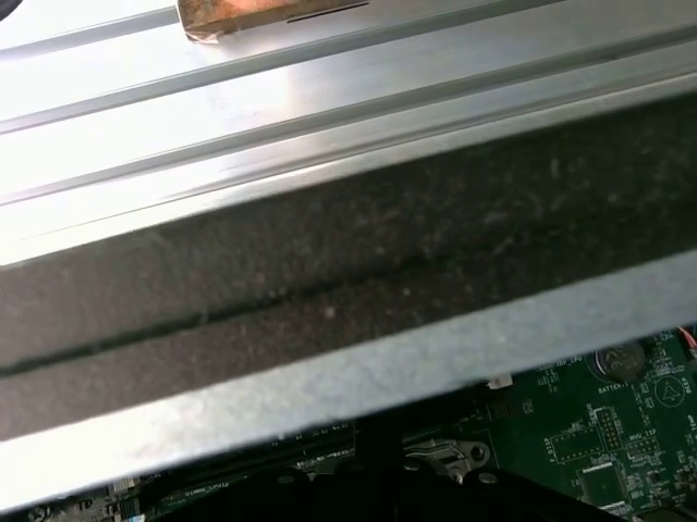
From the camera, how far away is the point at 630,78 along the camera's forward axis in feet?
0.718

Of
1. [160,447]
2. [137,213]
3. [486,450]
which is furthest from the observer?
[137,213]

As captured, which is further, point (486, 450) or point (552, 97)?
point (552, 97)

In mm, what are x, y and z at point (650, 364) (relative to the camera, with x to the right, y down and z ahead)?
(128, 41, 180)

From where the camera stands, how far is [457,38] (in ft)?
0.729

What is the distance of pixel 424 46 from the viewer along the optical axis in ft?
0.728

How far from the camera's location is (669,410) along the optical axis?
0.581ft

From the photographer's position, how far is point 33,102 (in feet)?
0.719

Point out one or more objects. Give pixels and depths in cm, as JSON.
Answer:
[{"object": "case wall", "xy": [328, 295], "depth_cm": 3.4}]

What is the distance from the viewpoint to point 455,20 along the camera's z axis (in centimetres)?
22.3

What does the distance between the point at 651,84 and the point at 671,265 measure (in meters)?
0.245

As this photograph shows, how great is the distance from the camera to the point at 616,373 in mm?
173

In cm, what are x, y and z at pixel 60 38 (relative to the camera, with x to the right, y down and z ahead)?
(-15.1, -12.1, 22.4)

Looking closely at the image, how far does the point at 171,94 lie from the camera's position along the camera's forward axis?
220mm

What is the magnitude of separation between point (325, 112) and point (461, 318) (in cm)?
20.2

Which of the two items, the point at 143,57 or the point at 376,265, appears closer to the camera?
the point at 376,265

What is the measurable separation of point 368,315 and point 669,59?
27.2 centimetres

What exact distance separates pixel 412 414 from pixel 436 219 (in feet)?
0.514
